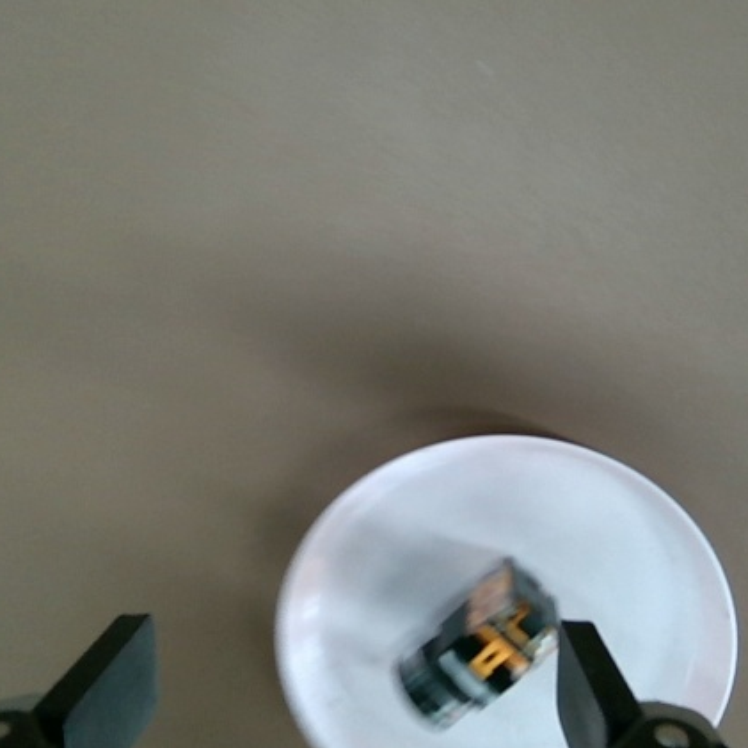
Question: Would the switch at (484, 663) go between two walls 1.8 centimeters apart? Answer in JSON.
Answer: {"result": false}

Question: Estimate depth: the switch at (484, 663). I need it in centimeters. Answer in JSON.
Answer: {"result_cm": 26.3}

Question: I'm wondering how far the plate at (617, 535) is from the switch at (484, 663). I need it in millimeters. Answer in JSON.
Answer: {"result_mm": 73}

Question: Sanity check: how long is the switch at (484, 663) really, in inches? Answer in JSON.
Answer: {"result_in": 2.7}

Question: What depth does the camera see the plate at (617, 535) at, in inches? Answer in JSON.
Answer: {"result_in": 10.9}

